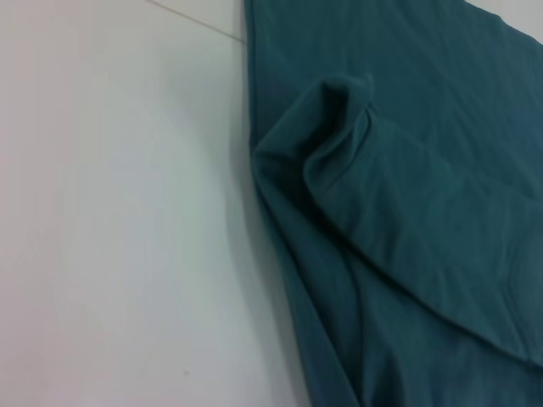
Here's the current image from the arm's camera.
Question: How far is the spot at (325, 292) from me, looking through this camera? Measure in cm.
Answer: 22.2 cm

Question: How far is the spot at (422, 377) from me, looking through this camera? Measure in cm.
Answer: 22.8 cm

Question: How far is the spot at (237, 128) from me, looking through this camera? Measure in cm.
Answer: 25.5 cm

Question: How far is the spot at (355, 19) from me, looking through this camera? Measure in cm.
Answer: 35.4 cm

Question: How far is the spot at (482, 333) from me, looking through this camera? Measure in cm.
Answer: 26.4 cm

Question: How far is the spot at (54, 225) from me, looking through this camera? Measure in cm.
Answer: 18.6 cm

